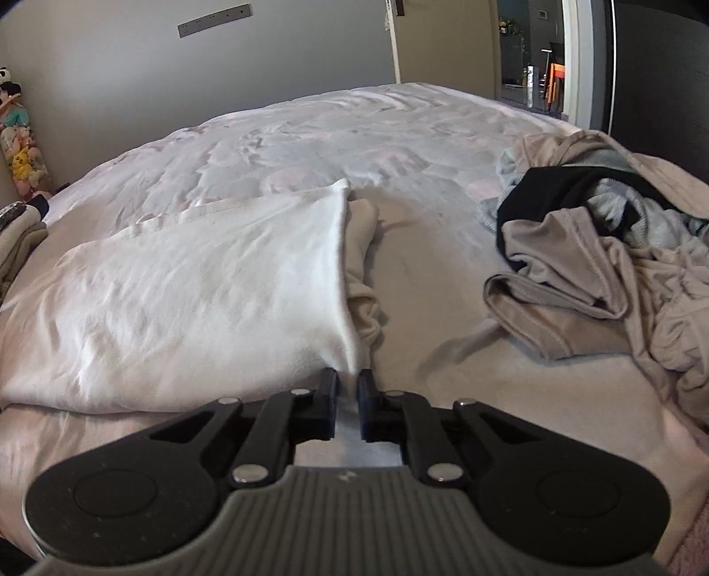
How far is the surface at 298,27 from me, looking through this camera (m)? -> It's 1.383 m away.
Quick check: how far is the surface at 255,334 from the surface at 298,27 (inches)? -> Close to 77.0 in.
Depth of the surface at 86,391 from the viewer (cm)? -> Roughly 18.8 cm.
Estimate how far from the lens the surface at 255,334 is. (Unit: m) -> It's 0.198 m away.
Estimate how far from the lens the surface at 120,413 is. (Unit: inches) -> Maybe 7.1 in.
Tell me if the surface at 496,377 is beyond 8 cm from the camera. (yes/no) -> yes
